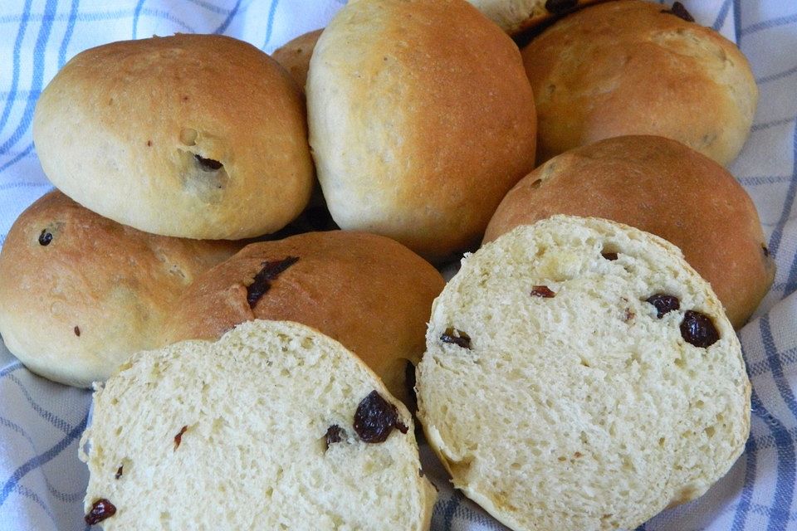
What's the 3D distance the dark raisin at <376, 418> to the point at <593, 303>? (Unit: cm)
Answer:
6.5 cm.
Distance from camera: which is greater, the point at <351, 287> or the dark raisin at <376, 418>?
Answer:
The point at <351, 287>.
Let me know the depth of the point at <304, 445>. (Unit: cm)
Answer:
29.6 cm.
